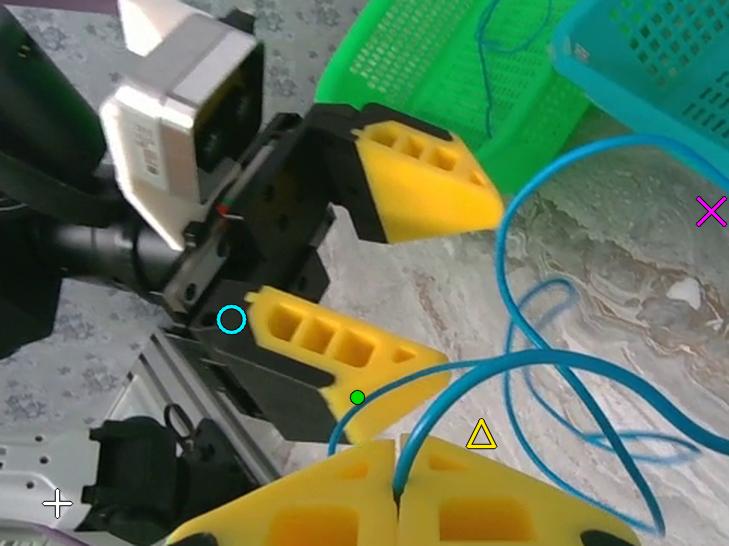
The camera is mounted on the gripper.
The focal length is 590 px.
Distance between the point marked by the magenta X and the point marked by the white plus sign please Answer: 49.4 centimetres
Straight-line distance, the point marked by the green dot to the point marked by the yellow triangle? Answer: Just about 28.0 centimetres.
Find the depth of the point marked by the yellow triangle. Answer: Maybe 42.4 centimetres.
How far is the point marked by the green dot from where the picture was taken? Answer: Maybe 17.0 centimetres.
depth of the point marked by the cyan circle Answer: That's 18.2 centimetres.
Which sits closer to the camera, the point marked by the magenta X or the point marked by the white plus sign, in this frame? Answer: The point marked by the magenta X, I think.
